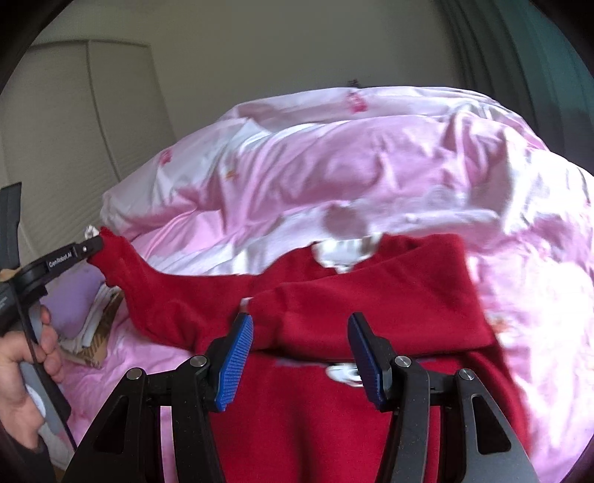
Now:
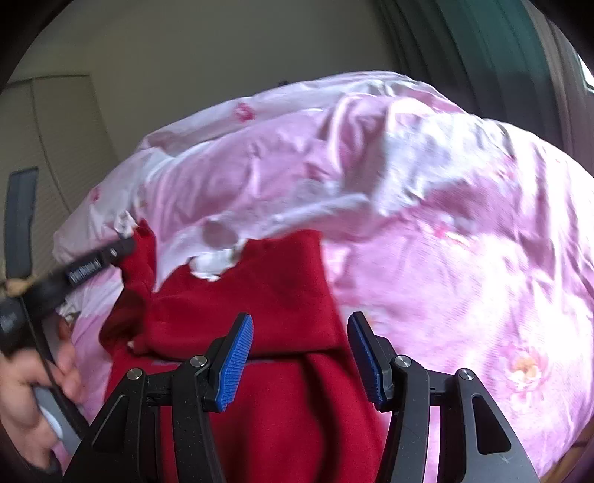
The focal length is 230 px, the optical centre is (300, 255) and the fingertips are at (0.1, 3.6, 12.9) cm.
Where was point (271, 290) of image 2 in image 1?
[427, 288]
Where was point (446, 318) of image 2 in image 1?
[552, 327]
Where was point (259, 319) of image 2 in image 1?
[416, 316]
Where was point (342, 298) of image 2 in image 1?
[485, 303]
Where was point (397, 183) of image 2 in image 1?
[517, 207]
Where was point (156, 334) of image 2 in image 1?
[286, 327]
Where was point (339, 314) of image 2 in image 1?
[486, 317]
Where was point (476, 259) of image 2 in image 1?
[566, 283]
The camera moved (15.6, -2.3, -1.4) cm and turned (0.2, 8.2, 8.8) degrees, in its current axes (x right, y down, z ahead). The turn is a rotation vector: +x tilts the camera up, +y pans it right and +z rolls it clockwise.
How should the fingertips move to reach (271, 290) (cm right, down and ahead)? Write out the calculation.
Match in image 1: (427, 288)
Lens distortion: too large to triangulate
Estimated depth ≈ 27.5 cm
Right of the camera = (x − centre x) × depth / focal length = (271 − 300) × 27.5 / 230 = -3.5 cm
Down from the camera = (y − centre y) × depth / focal length = (290 − 255) × 27.5 / 230 = 4.2 cm
From the fingertips = (right, down, depth) − fingertips = (-3.5, 4.2, 27.5) − (0.1, 3.6, 12.9) = (-3.6, 0.6, 14.6) cm
Between the fingers? no
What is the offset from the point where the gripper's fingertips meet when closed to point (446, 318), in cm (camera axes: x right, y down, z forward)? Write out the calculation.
Match in image 1: (552, 327)
Lens distortion: too large to triangulate
Estimated depth ≈ 19.8 cm
Right of the camera ≈ 15.2 cm
Down from the camera ≈ 6.6 cm
From the fingertips = (right, down, depth) − fingertips = (15.2, 6.6, 19.8) − (0.1, 3.6, 12.9) = (15.1, 3.0, 6.9) cm
Between the fingers? no
